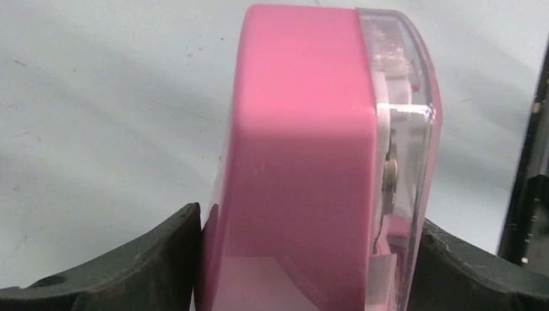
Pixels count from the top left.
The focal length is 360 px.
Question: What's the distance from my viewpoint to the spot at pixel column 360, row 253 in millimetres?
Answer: About 85 mm.

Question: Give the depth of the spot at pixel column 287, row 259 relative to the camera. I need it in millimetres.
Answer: About 84 mm.

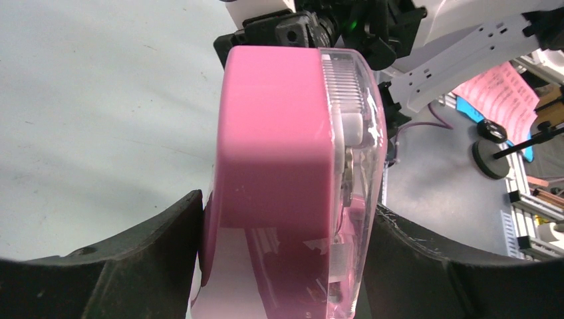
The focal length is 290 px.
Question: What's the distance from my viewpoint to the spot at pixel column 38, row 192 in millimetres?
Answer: About 391 mm.

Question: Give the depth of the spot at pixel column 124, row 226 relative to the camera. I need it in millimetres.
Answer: About 409 mm.

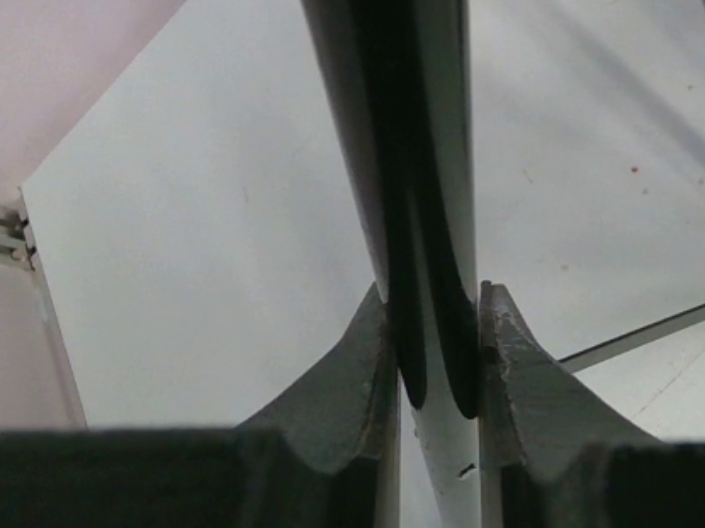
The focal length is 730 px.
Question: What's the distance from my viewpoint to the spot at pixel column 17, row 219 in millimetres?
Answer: About 608 mm.

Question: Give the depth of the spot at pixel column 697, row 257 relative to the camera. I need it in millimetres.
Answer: About 275 mm.

